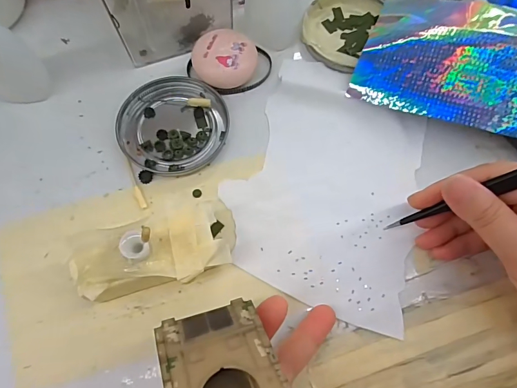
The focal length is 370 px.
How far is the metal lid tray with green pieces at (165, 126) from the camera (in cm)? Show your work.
Endpoints: (114, 126), (229, 125)
Physical size ≈ 8.4 cm
Apparent size = sqrt((229 - 114)^2 + (126 - 125)^2) = 115 px
Depth = focal length * physical size / apparent size = 370 * 8.4 / 115 = 27.0 cm
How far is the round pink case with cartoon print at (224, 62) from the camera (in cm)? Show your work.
Endpoints: (191, 59), (257, 59)
Physical size ≈ 5.1 cm
Apparent size = 257 - 191 = 66 px
Depth = focal length * physical size / apparent size = 370 * 5.1 / 66 = 28.6 cm
